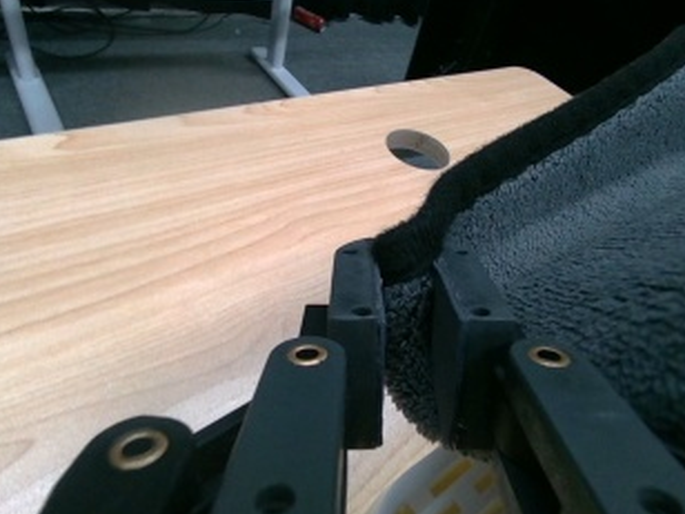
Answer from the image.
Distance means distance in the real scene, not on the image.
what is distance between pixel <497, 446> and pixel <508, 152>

7.3 cm

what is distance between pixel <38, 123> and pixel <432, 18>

105.7 cm

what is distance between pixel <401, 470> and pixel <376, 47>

211.2 cm

